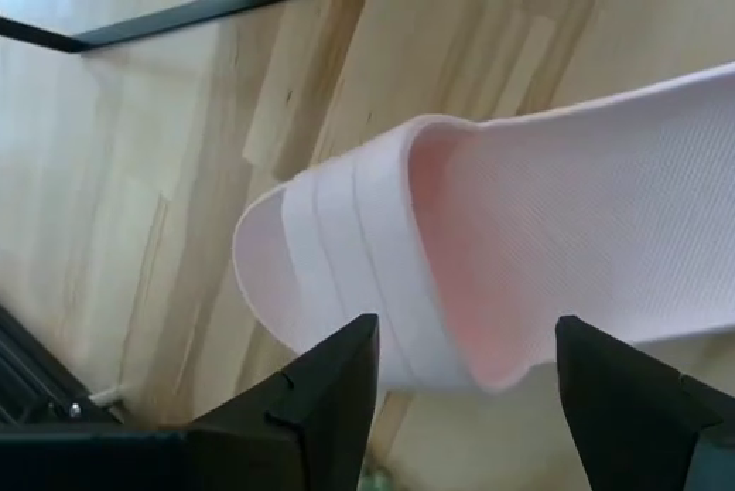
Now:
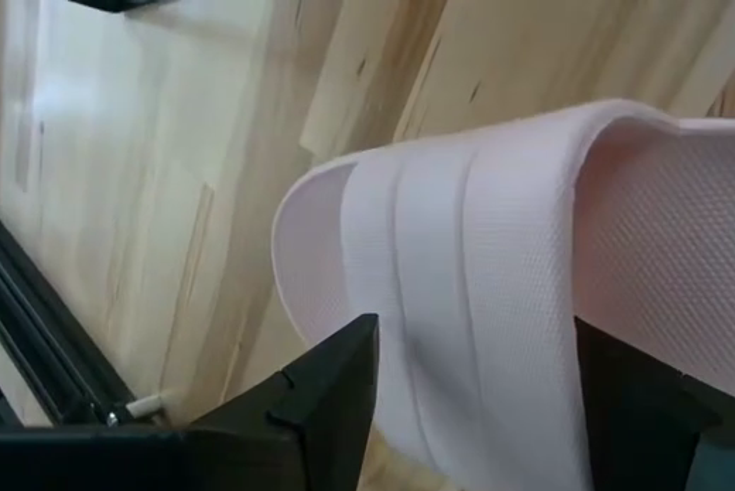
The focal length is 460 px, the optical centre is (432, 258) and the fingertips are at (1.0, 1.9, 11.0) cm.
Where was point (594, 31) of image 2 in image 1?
[445, 65]
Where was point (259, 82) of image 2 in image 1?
[206, 108]
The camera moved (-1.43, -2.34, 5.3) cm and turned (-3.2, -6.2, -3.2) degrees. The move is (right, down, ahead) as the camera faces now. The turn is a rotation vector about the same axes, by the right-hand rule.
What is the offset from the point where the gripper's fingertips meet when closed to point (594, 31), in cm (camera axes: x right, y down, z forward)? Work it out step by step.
Same point in image 1: (445, 65)
Lens distortion: small
Corrected for the turn = (445, 65) rotated by (3.2, 6.2, 3.2) degrees = (508, 34)
Shift in x = 508 - 594 = -86 px
Pixels from centre = 508 - 432 = 76 px
Depth = (focal length * move right - pixels from centre * move ahead) / shift = (460 * (-1.43) - 76 * 5.3) / (-86) = (-657.8 - 402.8) / (-86) = -1060.6 / (-86) = 12.3 cm
Right of the camera = (x - centre x) * depth / focal length = (594 - 432) * 12.3 / 460 = 4.3 cm
Down from the camera = (y - centre y) * depth / focal length = (31 - 258) * 12.3 / 460 = -6.1 cm
From the fingertips = (right, down, depth) - fingertips = (4.3, -6.1, 12.3) - (1.0, 1.9, 11.0) = (3.3, -8.0, 1.3) cm
Between the fingers? no
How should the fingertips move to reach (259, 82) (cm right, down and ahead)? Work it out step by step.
Same point in image 1: (206, 108)
Lens distortion: small, but there's too little parallax to triangulate reliably
Estimated depth: about 20.1 cm
Right of the camera = (x - centre x) * depth / focal length = (259 - 432) * 20.1 / 460 = -7.6 cm
Down from the camera = (y - centre y) * depth / focal length = (82 - 258) * 20.1 / 460 = -7.7 cm
From the fingertips = (right, down, depth) - fingertips = (-7.6, -7.7, 20.1) - (1.0, 1.9, 11.0) = (-8.6, -9.6, 9.1) cm
Between the fingers? no
